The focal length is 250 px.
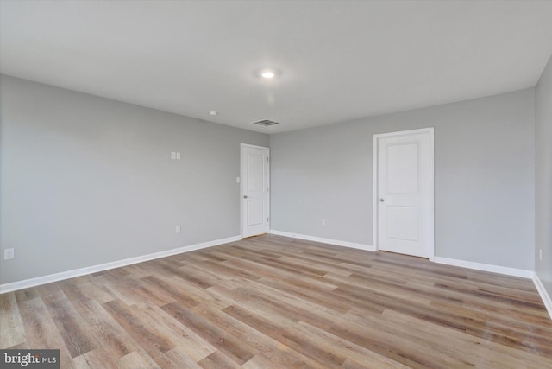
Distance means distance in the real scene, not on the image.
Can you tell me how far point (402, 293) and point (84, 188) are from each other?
4.14 metres

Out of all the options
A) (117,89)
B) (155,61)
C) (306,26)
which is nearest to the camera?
(306,26)

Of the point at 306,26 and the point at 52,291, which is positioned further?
the point at 52,291

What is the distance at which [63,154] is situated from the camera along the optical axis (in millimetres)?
3182

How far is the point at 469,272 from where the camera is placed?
339 centimetres

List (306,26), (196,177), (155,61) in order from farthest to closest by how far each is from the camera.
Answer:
(196,177), (155,61), (306,26)

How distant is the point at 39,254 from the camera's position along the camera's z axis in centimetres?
302

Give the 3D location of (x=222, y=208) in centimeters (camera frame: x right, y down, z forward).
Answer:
(-108, 49, 508)

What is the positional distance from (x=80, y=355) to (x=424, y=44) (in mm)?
3558

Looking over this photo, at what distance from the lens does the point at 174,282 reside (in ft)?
10.2

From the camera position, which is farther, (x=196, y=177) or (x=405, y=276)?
(x=196, y=177)

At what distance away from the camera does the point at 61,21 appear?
1.85 meters

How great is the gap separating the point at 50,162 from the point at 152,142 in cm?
129

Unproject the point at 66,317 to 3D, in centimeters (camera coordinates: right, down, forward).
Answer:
(-189, 120, 228)

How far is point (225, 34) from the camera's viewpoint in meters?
2.00

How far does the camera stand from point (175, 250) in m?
4.34

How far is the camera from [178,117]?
4.39 metres

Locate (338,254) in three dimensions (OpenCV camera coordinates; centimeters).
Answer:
(106, 118, 428)

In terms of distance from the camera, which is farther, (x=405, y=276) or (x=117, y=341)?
(x=405, y=276)

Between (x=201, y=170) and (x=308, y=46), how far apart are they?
10.5ft

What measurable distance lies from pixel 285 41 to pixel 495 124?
124 inches

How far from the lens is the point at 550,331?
6.72 ft

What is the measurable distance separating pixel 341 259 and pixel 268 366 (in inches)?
100
